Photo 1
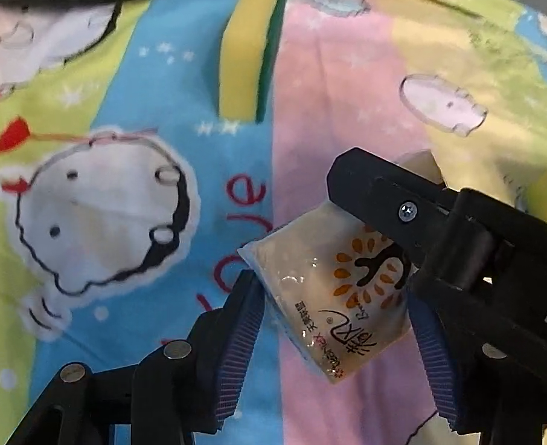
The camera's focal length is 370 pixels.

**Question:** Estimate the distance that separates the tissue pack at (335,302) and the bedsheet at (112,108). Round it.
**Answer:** The tissue pack at (335,302) and the bedsheet at (112,108) sit about 8 inches from each other.

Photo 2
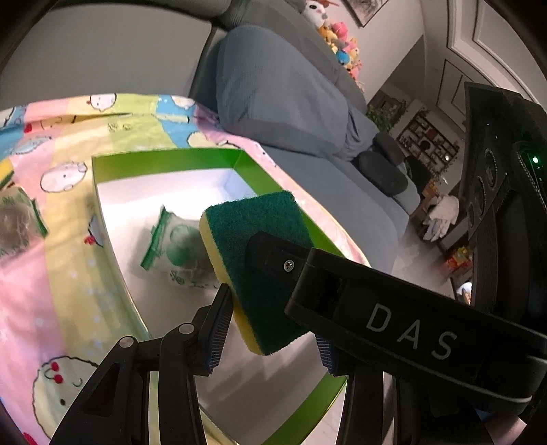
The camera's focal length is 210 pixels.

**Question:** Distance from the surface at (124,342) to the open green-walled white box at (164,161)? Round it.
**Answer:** From the open green-walled white box at (164,161) to the surface at (124,342) it is 8 inches.

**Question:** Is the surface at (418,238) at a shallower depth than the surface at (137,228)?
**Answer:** No.

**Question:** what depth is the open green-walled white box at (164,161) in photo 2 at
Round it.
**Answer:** Along the camera's viewing axis, the open green-walled white box at (164,161) in photo 2 is 8 inches out.

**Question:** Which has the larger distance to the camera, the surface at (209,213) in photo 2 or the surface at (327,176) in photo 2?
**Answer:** Looking at the surface at (209,213) in photo 2 and the surface at (327,176) in photo 2, the one further back is the surface at (327,176) in photo 2.

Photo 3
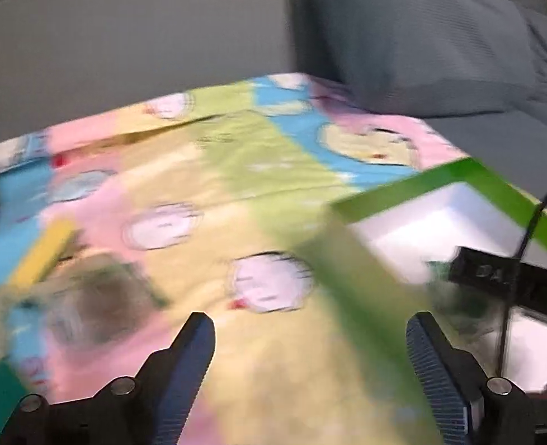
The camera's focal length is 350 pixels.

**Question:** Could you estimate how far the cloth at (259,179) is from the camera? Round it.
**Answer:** From the lens, the cloth at (259,179) is about 16 inches away.

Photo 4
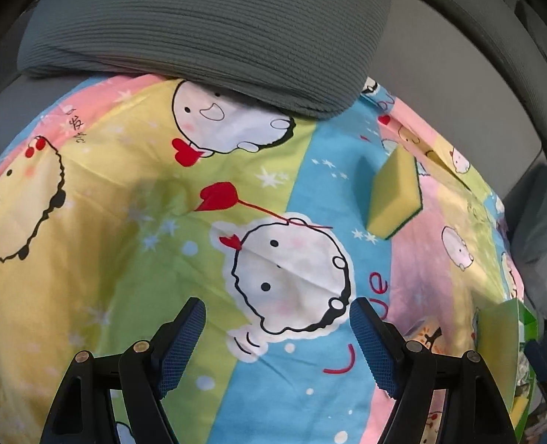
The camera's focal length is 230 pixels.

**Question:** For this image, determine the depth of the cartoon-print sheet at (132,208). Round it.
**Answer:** From the viewpoint of this photo, the cartoon-print sheet at (132,208) is 6 inches away.

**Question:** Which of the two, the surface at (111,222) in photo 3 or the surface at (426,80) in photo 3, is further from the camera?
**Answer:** Looking at the surface at (111,222) in photo 3 and the surface at (426,80) in photo 3, the one further back is the surface at (426,80) in photo 3.

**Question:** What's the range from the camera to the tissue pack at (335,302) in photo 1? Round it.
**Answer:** In camera coordinates, the tissue pack at (335,302) in photo 1 has a depth of 4 inches.

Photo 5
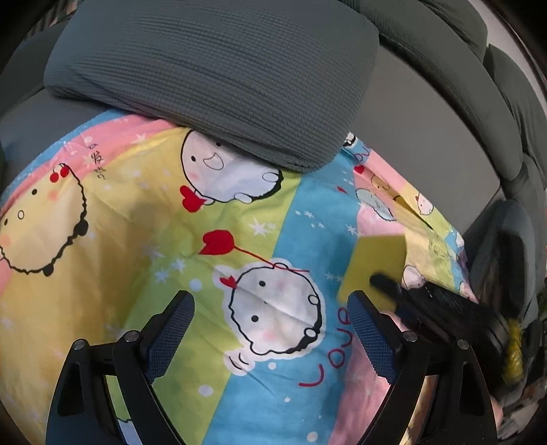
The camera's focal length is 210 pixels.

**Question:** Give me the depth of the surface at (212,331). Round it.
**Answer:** The surface at (212,331) sits 6 inches from the camera.

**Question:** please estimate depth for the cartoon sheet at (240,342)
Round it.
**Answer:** Looking through the camera, the cartoon sheet at (240,342) is about 6 inches away.

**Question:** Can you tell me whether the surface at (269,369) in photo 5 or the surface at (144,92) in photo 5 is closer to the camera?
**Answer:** Between the surface at (269,369) in photo 5 and the surface at (144,92) in photo 5, the lens is nearest to the surface at (269,369) in photo 5.

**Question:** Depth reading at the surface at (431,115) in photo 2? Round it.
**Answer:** Relative to the camera, the surface at (431,115) in photo 2 sits at a depth of 115 inches.

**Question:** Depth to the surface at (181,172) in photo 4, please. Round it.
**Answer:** The surface at (181,172) in photo 4 lies at roughly 8 inches from the camera.

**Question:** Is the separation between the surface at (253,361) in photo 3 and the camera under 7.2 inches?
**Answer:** No.

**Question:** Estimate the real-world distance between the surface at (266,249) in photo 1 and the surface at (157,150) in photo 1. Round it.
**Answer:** Between the surface at (266,249) in photo 1 and the surface at (157,150) in photo 1, the distance is 5 inches.

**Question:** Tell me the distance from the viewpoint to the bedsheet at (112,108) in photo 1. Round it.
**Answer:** Relative to the camera, the bedsheet at (112,108) in photo 1 sits at a depth of 9 inches.

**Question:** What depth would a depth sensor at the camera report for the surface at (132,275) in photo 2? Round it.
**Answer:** The distance from the camera to the surface at (132,275) in photo 2 is 6 inches.

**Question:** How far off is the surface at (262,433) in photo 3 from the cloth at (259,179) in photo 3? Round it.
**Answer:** The distance of the cloth at (259,179) in photo 3 from the surface at (262,433) in photo 3 is about 11 inches.

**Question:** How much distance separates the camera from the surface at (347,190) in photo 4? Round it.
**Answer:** The surface at (347,190) in photo 4 appears at a camera distance of 10 inches.

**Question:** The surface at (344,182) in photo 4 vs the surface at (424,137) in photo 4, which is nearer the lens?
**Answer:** Measured from the camera, the closer of the surface at (344,182) in photo 4 and the surface at (424,137) in photo 4 is the surface at (344,182) in photo 4.

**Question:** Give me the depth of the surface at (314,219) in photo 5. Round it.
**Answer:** Measured from the camera, the surface at (314,219) in photo 5 is 11 inches away.

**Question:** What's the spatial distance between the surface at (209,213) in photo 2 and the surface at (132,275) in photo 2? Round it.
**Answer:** The actual distance between the surface at (209,213) in photo 2 and the surface at (132,275) in photo 2 is close to 5 inches.

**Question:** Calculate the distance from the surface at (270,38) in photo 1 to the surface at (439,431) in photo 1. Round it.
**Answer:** The distance of the surface at (270,38) in photo 1 from the surface at (439,431) in photo 1 is about 9 inches.

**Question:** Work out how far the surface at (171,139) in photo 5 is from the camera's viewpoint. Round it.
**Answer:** In camera coordinates, the surface at (171,139) in photo 5 has a depth of 9 inches.

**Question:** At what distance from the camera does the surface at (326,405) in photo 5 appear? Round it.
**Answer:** The surface at (326,405) in photo 5 sits 6 inches from the camera.

